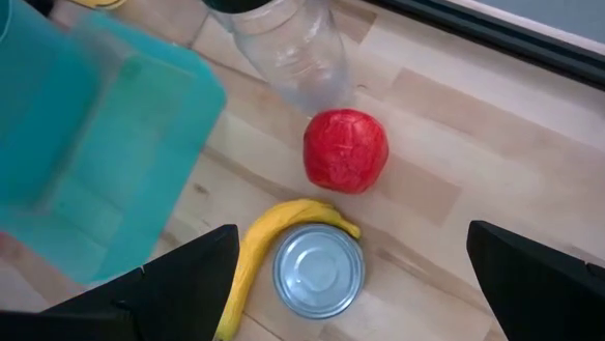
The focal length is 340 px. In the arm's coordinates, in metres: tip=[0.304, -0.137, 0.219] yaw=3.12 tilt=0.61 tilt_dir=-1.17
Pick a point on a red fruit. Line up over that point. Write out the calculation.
Red fruit: at (346, 148)
Going straight down, the gripper lands at: (406, 247)
Gap right in the image: about -0.041 m
Gap up in the image: about 0.079 m
Image right, in the arm's axes = (cos(yaw), sin(yaw)) = (cos(3.12), sin(3.12)) = (-1.000, 0.022)
Image up, in the arm's axes = (-sin(yaw), cos(yaw)) = (-0.022, -1.000)
Move = gap right * image right + gap up * image up = -0.041 * (-1.000, 0.022) + 0.079 * (-0.022, -1.000) = (0.039, -0.080) m
Target = tip + move = (0.304, -0.137) + (0.039, -0.080) = (0.343, -0.217) m
Length of the move = sqrt(0.039^2 + (-0.080)^2) = 0.089 m
Already lined up (within 0.02 m)? 0.089 >= 0.02, so no
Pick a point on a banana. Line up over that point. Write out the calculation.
Banana: at (305, 210)
Going straight down, the gripper lands at: (406, 247)
Gap right in the image: about -0.092 m
Gap up in the image: about 0.034 m
Image right, in the arm's axes = (cos(yaw), sin(yaw)) = (cos(3.12), sin(3.12)) = (-1.000, 0.022)
Image up, in the arm's axes = (-sin(yaw), cos(yaw)) = (-0.022, -1.000)
Move = gap right * image right + gap up * image up = -0.092 * (-1.000, 0.022) + 0.034 * (-0.022, -1.000) = (0.091, -0.036) m
Target = tip + move = (0.304, -0.137) + (0.091, -0.036) = (0.395, -0.173) m
Length of the move = sqrt(0.091^2 + (-0.036)^2) = 0.098 m
Already lined up (within 0.02 m)? 0.098 >= 0.02, so no
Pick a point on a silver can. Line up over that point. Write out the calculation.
Silver can: at (318, 259)
Going straight down, the gripper lands at: (406, 247)
Gap right in the image: about -0.079 m
Gap up in the image: about -0.012 m
Image right, in the arm's axes = (cos(yaw), sin(yaw)) = (cos(3.12), sin(3.12)) = (-1.000, 0.022)
Image up, in the arm's axes = (-sin(yaw), cos(yaw)) = (-0.022, -1.000)
Move = gap right * image right + gap up * image up = -0.079 * (-1.000, 0.022) + (-0.012) * (-0.022, -1.000) = (0.079, 0.010) m
Target = tip + move = (0.304, -0.137) + (0.079, 0.010) = (0.383, -0.127) m
Length of the move = sqrt(0.079^2 + 0.010^2) = 0.080 m
Already lined up (within 0.02 m)? 0.080 >= 0.02, so no
